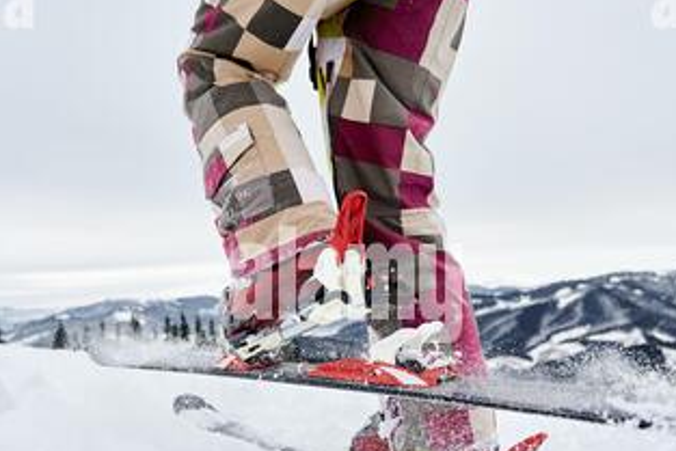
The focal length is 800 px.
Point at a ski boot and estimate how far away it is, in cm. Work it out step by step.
Location: (299, 296)
Edges: (225, 361), (366, 208)
Span in pixels = √((366 − 225)² + (361 − 208)²) = 208 px
Real span ≈ 33.6 cm
Depth = focal length × real span / span in pixels = 800 × 33.6 / 208 = 129.2 cm
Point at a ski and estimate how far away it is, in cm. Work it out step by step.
Location: (445, 391)
Edges: (91, 352), (649, 426)
Span in pixels = √((649 − 91)² + (426 − 352)²) = 563 px
Real span ≈ 95.2 cm
Depth = focal length × real span / span in pixels = 800 × 95.2 / 563 = 135.3 cm
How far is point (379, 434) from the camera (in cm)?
173.3
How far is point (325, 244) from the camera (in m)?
1.28
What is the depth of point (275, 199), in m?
1.32
